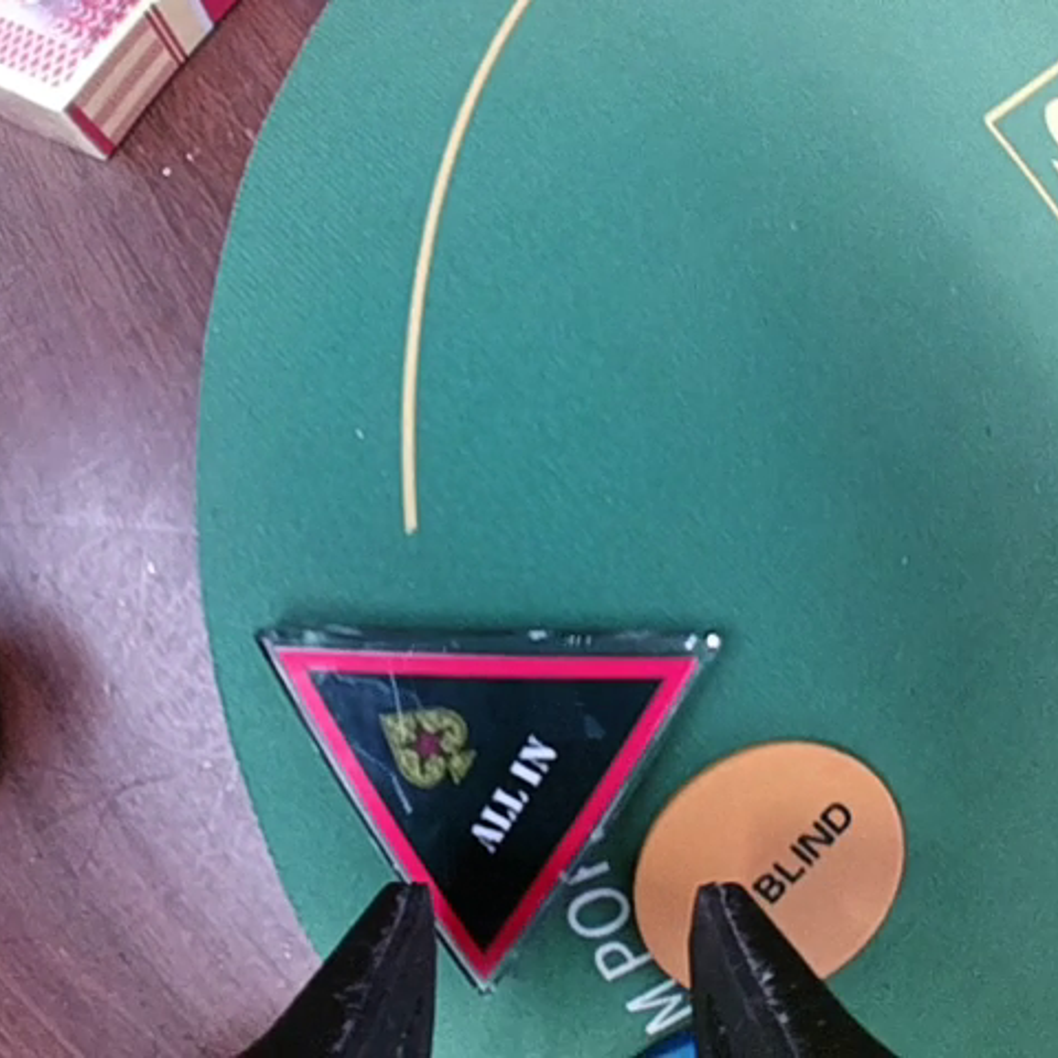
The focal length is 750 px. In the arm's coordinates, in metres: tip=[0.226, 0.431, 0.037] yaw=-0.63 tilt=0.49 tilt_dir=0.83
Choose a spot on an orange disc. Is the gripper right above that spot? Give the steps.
Orange disc: pixel (792, 821)
Going straight down, the gripper lands at: (557, 882)
Offset right in the picture ~ 0.039 m
Offset up in the picture ~ 0.005 m
Picture right, in the arm's axes = (cos(yaw), sin(yaw)) = (cos(-0.63), sin(-0.63)) = (0.808, -0.589)
Picture up, in the arm's axes = (-sin(yaw), cos(yaw)) = (0.589, 0.808)
Move = offset right * picture right + offset up * picture up = 0.039 * (0.808, -0.589) + 0.005 * (0.589, 0.808) = (0.034, -0.019) m
Target = tip + move = (0.226, 0.431) + (0.034, -0.019) = (0.260, 0.412) m
Distance to move = sqrt(0.034**2 + (-0.019)**2) = 0.039 m
Lined up (within 0.02 m)? 0.039 >= 0.02, so no
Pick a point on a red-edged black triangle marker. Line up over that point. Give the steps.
Red-edged black triangle marker: pixel (483, 754)
Going straight down, the gripper lands at: (557, 882)
Offset right in the picture ~ -0.010 m
Offset up in the picture ~ 0.022 m
Picture right, in the arm's axes = (cos(yaw), sin(yaw)) = (cos(-0.63), sin(-0.63)) = (0.808, -0.589)
Picture up, in the arm's axes = (-sin(yaw), cos(yaw)) = (0.589, 0.808)
Move = offset right * picture right + offset up * picture up = -0.010 * (0.808, -0.589) + 0.022 * (0.589, 0.808) = (0.005, 0.024) m
Target = tip + move = (0.226, 0.431) + (0.005, 0.024) = (0.231, 0.455) m
Distance to move = sqrt(0.005**2 + 0.024**2) = 0.025 m
Already lined up (within 0.02 m)? 0.025 >= 0.02, so no
